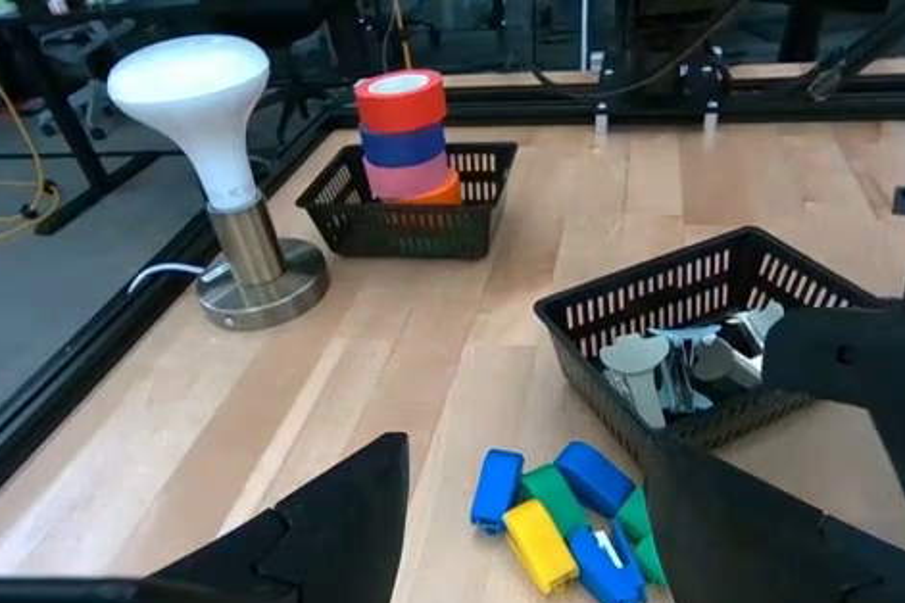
the on-screen vertical direction for getting the black basket seen at column 369, row 229 to the red roll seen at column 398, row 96 is up
The translation of the tape seen at column 398, row 150 that puts it where the black basket seen at column 369, row 229 is, in camera coordinates, is 1.0 inches to the left, 1.9 inches down and 1.5 inches forward.
